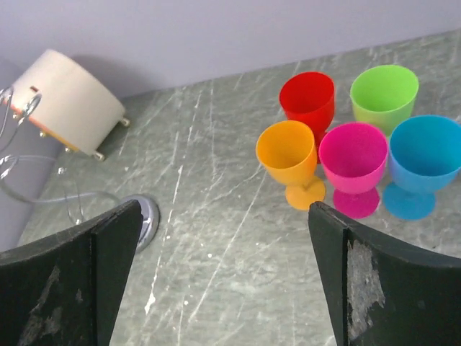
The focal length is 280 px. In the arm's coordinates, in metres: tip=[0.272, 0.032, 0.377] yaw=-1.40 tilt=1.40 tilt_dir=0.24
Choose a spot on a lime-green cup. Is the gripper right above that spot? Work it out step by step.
Lime-green cup: pixel (385, 90)
Where the gripper would land: (325, 285)
Offset right in the picture: about 0.140 m
Offset up in the picture: about 0.255 m
Picture right, in the arm's axes = (cos(yaw), sin(yaw)) = (cos(-1.40), sin(-1.40)) = (0.170, -0.985)
Picture up, in the arm's axes = (-sin(yaw), cos(yaw)) = (0.985, 0.170)
Move = offset right * picture right + offset up * picture up = 0.140 * (0.170, -0.985) + 0.255 * (0.985, 0.170) = (0.275, -0.095) m
New position = tip + move = (0.272, 0.032) + (0.275, -0.095) = (0.547, -0.063) m
Length of the move = sqrt(0.275^2 + (-0.095)^2) = 0.291 m
Lined up (within 0.02 m)? 0.291 >= 0.02, so no
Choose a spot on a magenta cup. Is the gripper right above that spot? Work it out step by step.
Magenta cup: pixel (353, 151)
Where the gripper would land: (325, 285)
Offset right in the picture: about 0.077 m
Offset up in the picture: about 0.166 m
Picture right, in the arm's axes = (cos(yaw), sin(yaw)) = (cos(-1.40), sin(-1.40)) = (0.170, -0.985)
Picture up, in the arm's axes = (-sin(yaw), cos(yaw)) = (0.985, 0.170)
Move = offset right * picture right + offset up * picture up = 0.077 * (0.170, -0.985) + 0.166 * (0.985, 0.170) = (0.177, -0.048) m
New position = tip + move = (0.272, 0.032) + (0.177, -0.048) = (0.449, -0.016) m
Length of the move = sqrt(0.177^2 + (-0.048)^2) = 0.183 m
Lined up (within 0.02 m)? 0.183 >= 0.02, so no
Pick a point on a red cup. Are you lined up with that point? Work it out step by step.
Red cup: pixel (306, 96)
Where the gripper would land: (325, 285)
Offset right in the picture: about 0.025 m (as if seen from straight overhead; perspective puts the point's pixel left of the landing spot)
Offset up in the picture: about 0.283 m
Picture right, in the arm's axes = (cos(yaw), sin(yaw)) = (cos(-1.40), sin(-1.40)) = (0.170, -0.985)
Picture up, in the arm's axes = (-sin(yaw), cos(yaw)) = (0.985, 0.170)
Move = offset right * picture right + offset up * picture up = 0.025 * (0.170, -0.985) + 0.283 * (0.985, 0.170) = (0.283, 0.023) m
New position = tip + move = (0.272, 0.032) + (0.283, 0.023) = (0.555, 0.055) m
Length of the move = sqrt(0.283^2 + 0.023^2) = 0.284 m
Lined up (within 0.02 m)? 0.284 >= 0.02, so no
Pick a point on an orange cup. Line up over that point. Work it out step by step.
Orange cup: pixel (285, 145)
Where the gripper would land: (325, 285)
Offset right in the picture: about -0.019 m
Offset up in the picture: about 0.196 m
Picture right, in the arm's axes = (cos(yaw), sin(yaw)) = (cos(-1.40), sin(-1.40)) = (0.170, -0.985)
Picture up, in the arm's axes = (-sin(yaw), cos(yaw)) = (0.985, 0.170)
Move = offset right * picture right + offset up * picture up = -0.019 * (0.170, -0.985) + 0.196 * (0.985, 0.170) = (0.190, 0.052) m
New position = tip + move = (0.272, 0.032) + (0.190, 0.052) = (0.462, 0.084) m
Length of the move = sqrt(0.190^2 + 0.052^2) = 0.197 m
Already lined up (within 0.02 m)? 0.197 >= 0.02, so no
